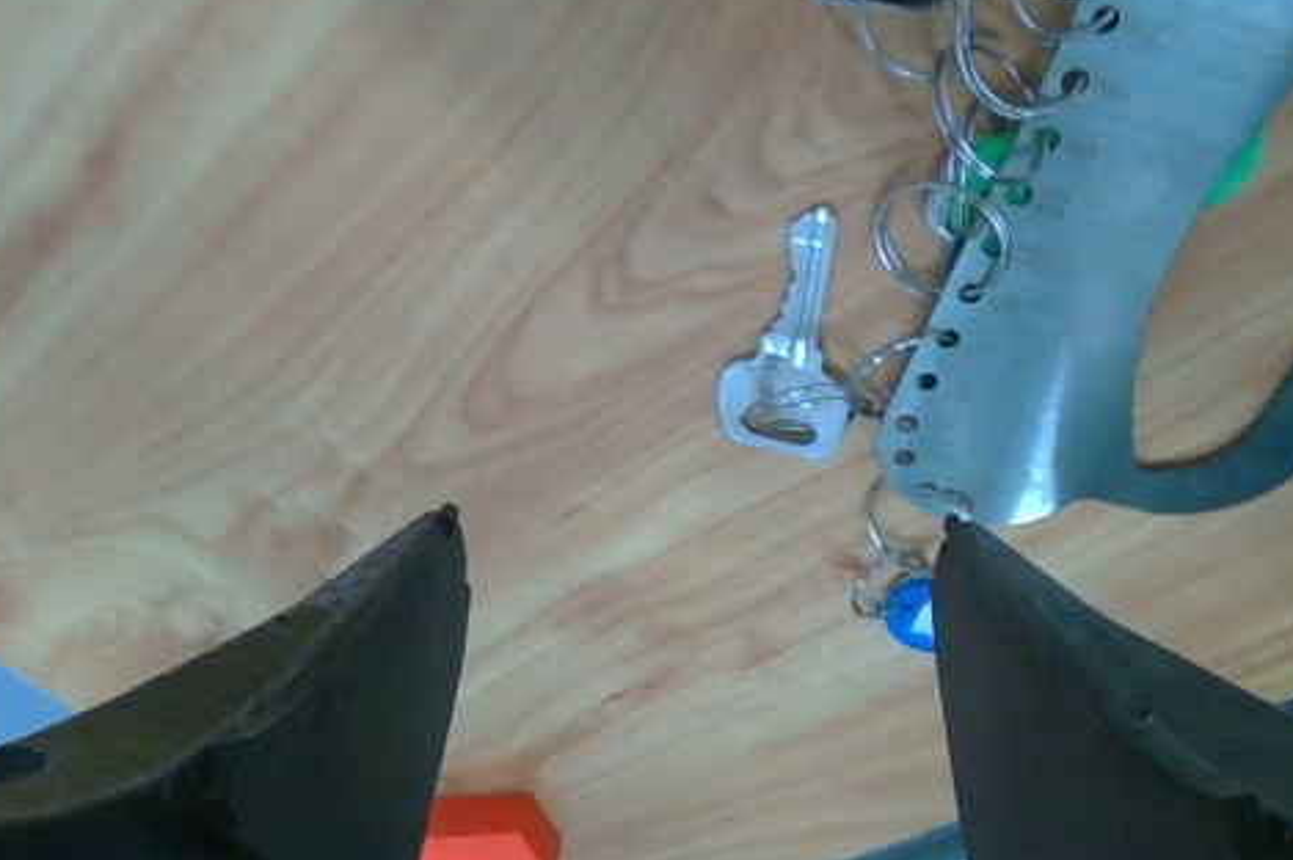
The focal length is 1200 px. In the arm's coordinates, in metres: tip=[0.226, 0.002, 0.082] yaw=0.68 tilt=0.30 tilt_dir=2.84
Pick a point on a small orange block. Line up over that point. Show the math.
Small orange block: pixel (489, 847)
Spot straight below the gripper: (775, 239)
Gap right in the picture ≈ -0.068 m
Gap up in the picture ≈ -0.192 m
Picture right, in the arm's axes = (cos(yaw), sin(yaw)) = (cos(0.68), sin(0.68)) = (0.778, 0.629)
Picture up, in the arm's axes = (-sin(yaw), cos(yaw)) = (-0.629, 0.778)
Move = gap right · picture right + gap up · picture up = -0.068 · (0.778, 0.629) + (-0.192) · (-0.629, 0.778) = (0.068, -0.192) m
Target = tip + move = (0.226, 0.002) + (0.068, -0.192) = (0.294, -0.190) m
Length of the move = √(0.068² + (-0.192)²) = 0.204 m
Lined up already (within 0.02 m)? 0.204 ≥ 0.02, so no
